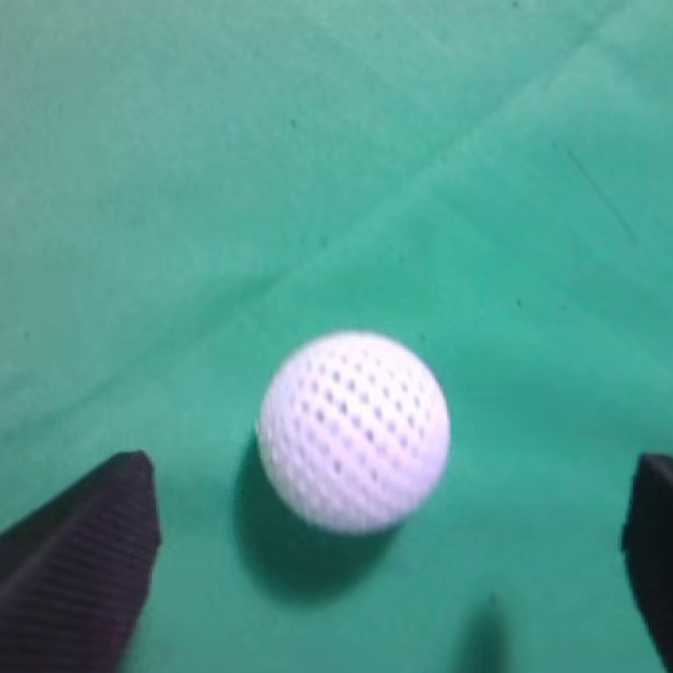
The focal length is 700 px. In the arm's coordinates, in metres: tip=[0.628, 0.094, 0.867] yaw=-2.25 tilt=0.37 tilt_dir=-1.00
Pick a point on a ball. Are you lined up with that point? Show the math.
Ball: pixel (354, 431)
Spot straight below the gripper: (390, 488)
Error right in the image ≈ -0.007 m
Error up in the image ≈ 0.011 m
Image right, in the arm's axes = (cos(yaw), sin(yaw)) = (cos(-2.25), sin(-2.25)) = (-0.628, -0.778)
Image up, in the arm's axes = (-sin(yaw), cos(yaw)) = (0.778, -0.628)
Move = error right × image right + error up × image up = -0.007 × (-0.628, -0.778) + 0.011 × (0.778, -0.628) = (0.013, -0.001) m
New position = tip + move = (0.628, 0.094) + (0.013, -0.001) = (0.641, 0.093) m
Length of the move = √(0.013² + (-0.001)²) = 0.013 m
Lined up (within 0.02 m)? 0.013 < 0.02, so yes
